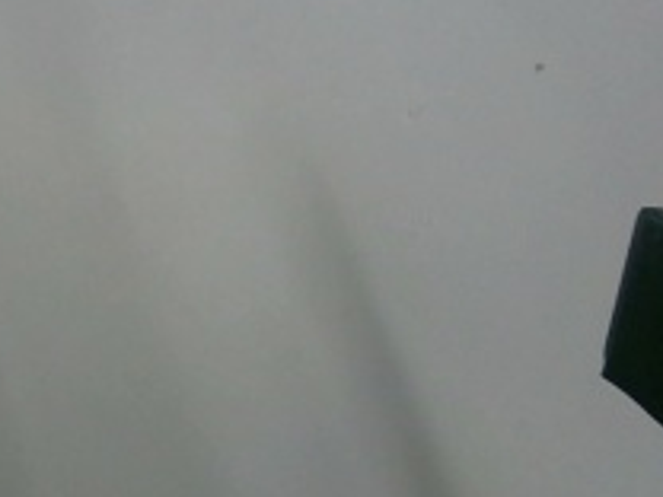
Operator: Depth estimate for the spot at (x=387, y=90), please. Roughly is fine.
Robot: 20 centimeters
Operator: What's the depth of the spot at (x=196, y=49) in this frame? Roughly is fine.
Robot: 20 centimeters
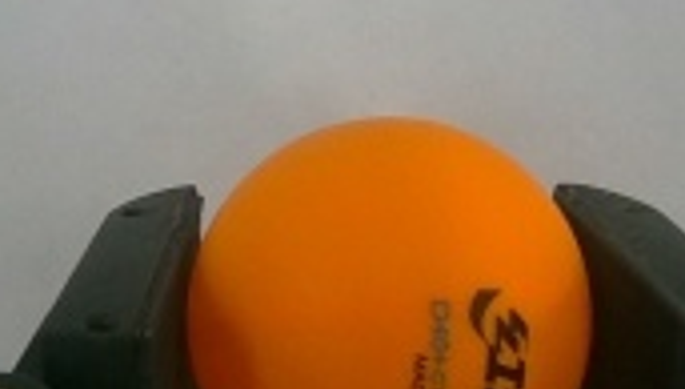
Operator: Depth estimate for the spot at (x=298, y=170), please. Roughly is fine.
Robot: 9 centimeters
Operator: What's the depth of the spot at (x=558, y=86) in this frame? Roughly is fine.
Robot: 13 centimeters
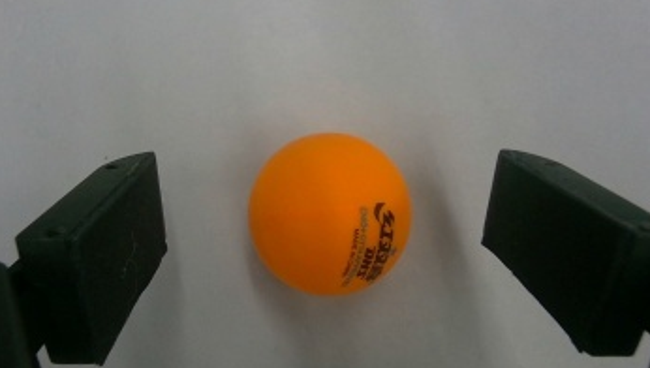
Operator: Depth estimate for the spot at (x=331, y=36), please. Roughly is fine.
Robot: 13 centimeters
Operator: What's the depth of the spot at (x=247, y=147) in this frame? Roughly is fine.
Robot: 13 centimeters
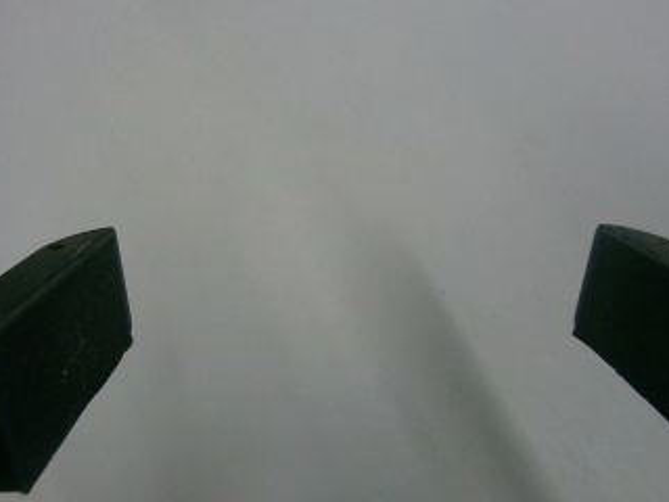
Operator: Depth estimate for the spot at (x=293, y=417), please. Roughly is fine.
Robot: 16 centimeters
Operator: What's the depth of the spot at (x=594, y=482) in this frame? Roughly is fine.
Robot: 14 centimeters
